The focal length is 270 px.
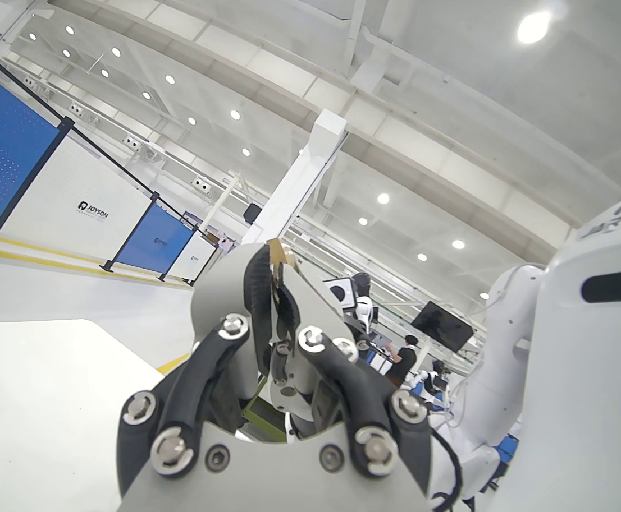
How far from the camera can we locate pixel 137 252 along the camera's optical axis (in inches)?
136.49

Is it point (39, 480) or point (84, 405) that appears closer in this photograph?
point (39, 480)

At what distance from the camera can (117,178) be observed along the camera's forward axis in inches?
100.61

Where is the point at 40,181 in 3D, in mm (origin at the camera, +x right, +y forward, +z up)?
(-2119, 1847, 597)

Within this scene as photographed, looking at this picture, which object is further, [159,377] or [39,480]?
[159,377]

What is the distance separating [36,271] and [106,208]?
1.000 meters

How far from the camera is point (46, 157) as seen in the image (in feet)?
5.923

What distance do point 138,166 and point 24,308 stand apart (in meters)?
5.445

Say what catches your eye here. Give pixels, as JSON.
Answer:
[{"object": "key", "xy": [277, 252]}]

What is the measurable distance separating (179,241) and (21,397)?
14.259 feet

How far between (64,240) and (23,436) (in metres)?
2.944

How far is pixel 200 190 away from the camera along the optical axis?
5.972 m

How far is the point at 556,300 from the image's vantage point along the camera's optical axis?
0.271 meters

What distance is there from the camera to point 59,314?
1.581 metres

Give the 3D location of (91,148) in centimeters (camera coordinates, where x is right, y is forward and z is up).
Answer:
(-190.7, 214.5, 95.3)

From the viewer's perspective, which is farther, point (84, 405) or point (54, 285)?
point (54, 285)

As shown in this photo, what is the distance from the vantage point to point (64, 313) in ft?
5.362

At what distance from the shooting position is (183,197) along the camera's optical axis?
233.77 inches
